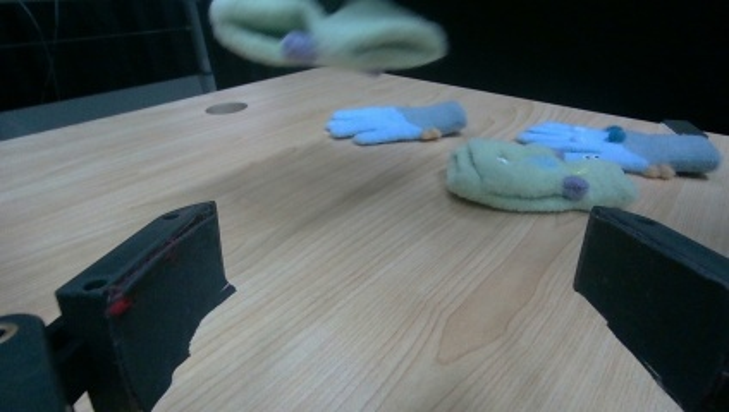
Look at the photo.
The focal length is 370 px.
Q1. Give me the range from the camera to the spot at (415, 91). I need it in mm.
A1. The depth is 483mm.

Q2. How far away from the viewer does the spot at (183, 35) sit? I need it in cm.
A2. 160.3cm or so.

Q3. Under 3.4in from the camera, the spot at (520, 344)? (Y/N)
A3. N

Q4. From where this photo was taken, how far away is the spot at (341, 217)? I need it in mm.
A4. The spot at (341, 217) sits about 241mm away.

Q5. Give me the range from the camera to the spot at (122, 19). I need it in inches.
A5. Roughly 57.0in from the viewpoint.

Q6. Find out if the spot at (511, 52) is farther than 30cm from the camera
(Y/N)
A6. Y

